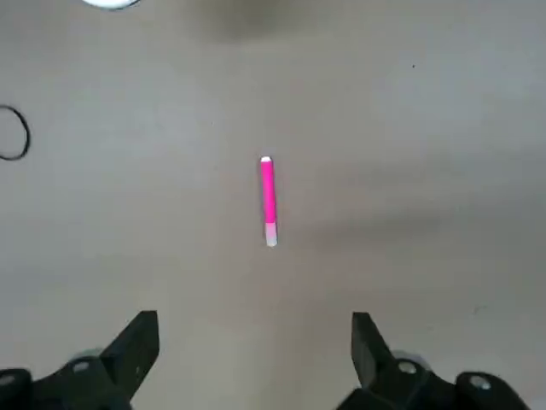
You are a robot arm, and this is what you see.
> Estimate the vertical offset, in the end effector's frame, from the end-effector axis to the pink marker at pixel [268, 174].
up 6.0 cm
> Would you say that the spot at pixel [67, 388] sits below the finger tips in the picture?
yes
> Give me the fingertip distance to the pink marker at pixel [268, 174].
~34.0 cm
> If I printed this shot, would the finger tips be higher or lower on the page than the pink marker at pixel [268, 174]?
lower
